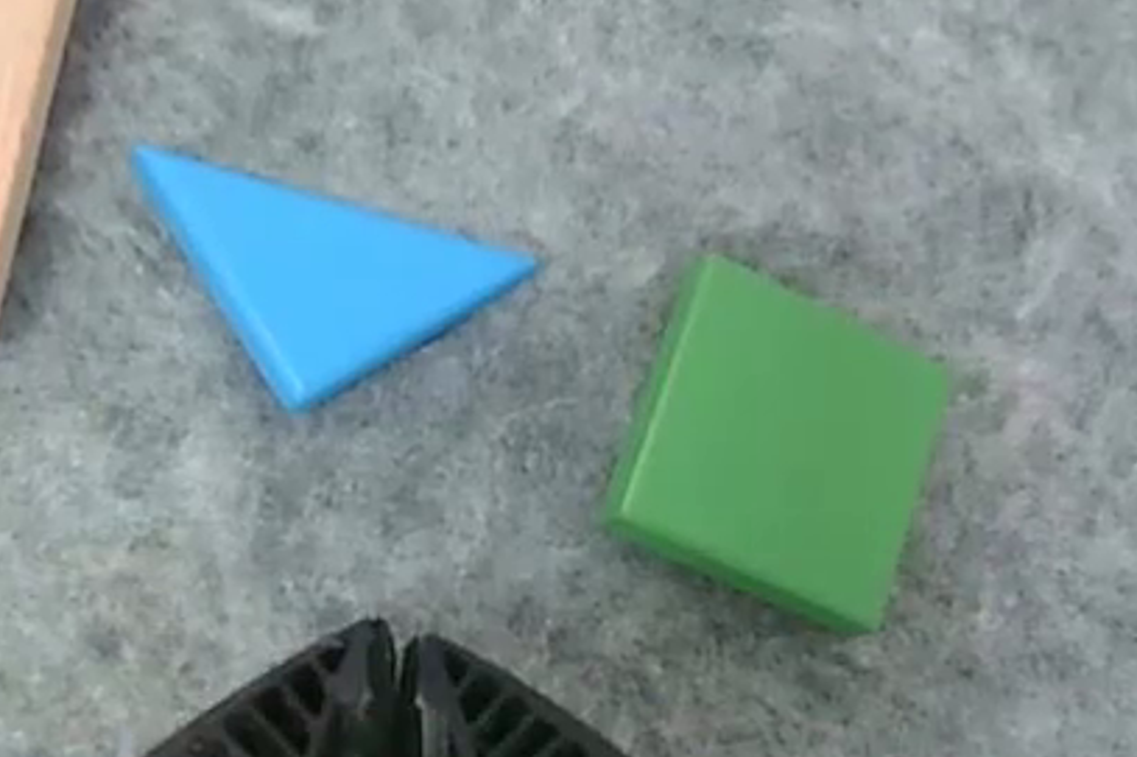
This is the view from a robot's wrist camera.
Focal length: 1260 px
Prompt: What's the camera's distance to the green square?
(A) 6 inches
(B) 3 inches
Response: (A)

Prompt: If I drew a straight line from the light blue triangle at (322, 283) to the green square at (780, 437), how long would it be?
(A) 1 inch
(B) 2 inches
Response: (B)

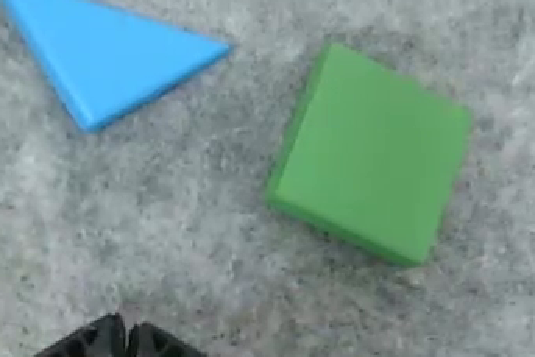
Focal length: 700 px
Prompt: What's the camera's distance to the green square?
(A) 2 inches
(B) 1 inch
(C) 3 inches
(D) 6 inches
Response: (D)

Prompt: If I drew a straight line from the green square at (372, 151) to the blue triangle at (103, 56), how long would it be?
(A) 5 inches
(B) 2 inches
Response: (B)

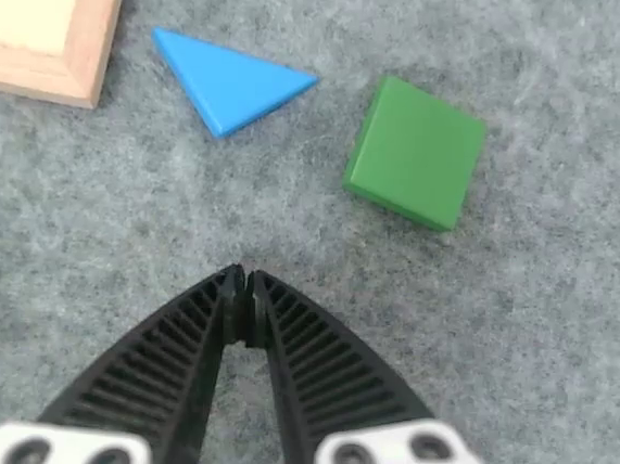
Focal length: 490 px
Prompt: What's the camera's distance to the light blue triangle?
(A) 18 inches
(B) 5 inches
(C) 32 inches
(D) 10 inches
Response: (B)

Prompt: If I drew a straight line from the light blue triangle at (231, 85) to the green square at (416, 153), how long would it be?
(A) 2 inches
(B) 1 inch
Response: (A)

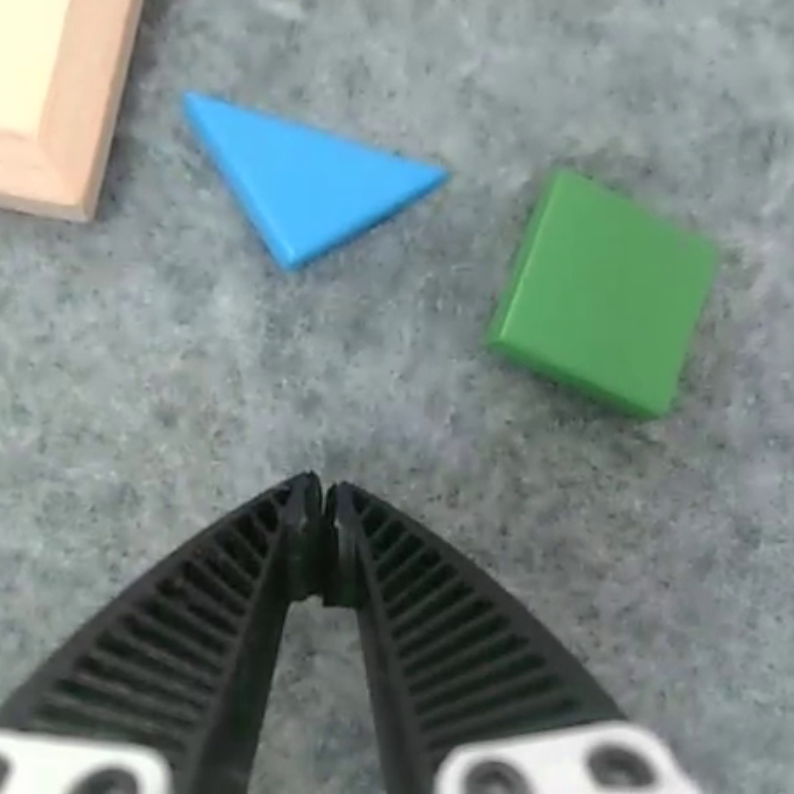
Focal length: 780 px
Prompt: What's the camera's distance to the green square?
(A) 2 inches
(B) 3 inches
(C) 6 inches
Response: (C)

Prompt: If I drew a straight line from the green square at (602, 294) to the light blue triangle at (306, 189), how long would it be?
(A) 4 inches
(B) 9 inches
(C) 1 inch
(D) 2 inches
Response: (D)

